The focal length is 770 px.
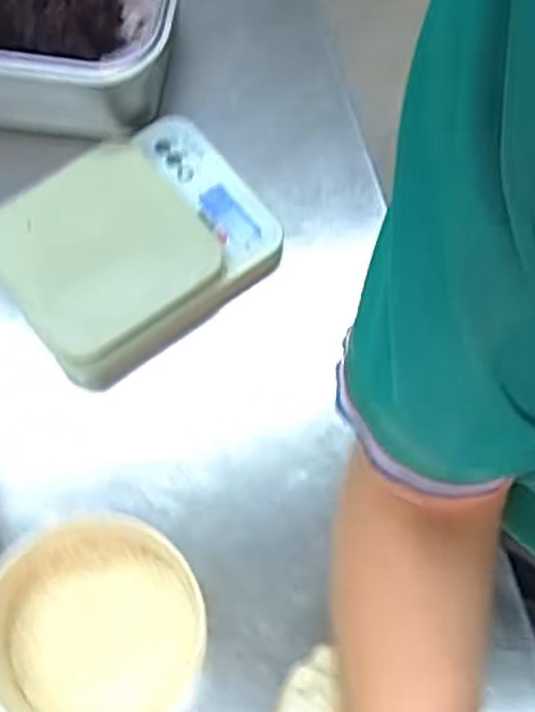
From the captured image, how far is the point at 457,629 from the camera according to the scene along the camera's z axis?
0.310m

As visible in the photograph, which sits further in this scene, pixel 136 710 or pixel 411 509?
pixel 136 710

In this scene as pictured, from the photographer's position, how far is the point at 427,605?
31.1 cm

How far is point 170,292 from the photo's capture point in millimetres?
579

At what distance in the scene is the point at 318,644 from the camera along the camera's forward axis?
0.480m

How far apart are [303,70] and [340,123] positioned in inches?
2.67

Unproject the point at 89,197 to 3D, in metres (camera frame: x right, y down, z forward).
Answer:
(-0.133, -0.113, 0.584)

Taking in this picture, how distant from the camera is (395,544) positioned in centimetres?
31.5

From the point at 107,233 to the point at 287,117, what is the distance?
0.196m

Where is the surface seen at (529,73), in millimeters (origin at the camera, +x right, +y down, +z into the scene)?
(55, -59, 177)

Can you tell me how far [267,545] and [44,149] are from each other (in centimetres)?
37.1

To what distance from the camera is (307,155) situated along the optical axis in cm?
66.0

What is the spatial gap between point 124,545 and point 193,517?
0.057 meters

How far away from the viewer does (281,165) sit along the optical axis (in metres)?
0.655

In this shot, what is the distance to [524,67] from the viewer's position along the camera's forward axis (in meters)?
0.178

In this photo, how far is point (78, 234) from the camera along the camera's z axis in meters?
0.574

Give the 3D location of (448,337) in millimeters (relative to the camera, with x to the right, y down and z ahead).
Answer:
(56, -4, 247)

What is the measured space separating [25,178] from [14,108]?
54mm

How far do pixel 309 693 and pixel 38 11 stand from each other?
56.0 cm
